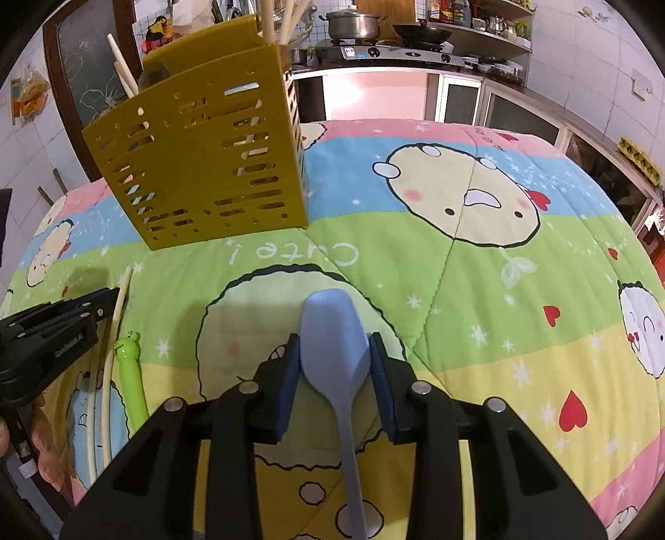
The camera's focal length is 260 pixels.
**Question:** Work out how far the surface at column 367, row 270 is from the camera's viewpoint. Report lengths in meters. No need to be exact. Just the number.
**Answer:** 0.15

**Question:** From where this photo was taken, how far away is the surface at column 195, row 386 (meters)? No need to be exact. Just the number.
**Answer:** 0.12

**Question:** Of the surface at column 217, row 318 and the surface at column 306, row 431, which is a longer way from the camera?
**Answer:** surface at column 217, row 318

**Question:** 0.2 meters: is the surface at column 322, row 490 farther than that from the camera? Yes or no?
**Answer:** No.

